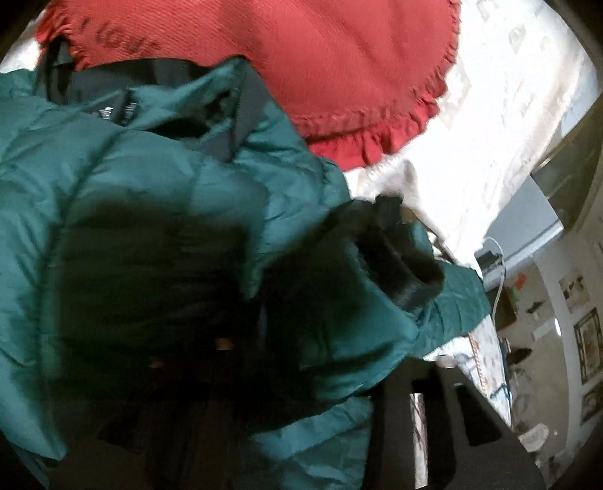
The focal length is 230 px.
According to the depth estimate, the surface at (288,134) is 15.0 cm from the camera.
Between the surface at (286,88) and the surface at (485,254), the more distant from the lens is the surface at (485,254).
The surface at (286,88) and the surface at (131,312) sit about 18.0 cm from each other.
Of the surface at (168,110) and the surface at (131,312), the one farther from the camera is the surface at (168,110).
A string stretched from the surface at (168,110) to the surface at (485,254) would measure 89.4 cm.
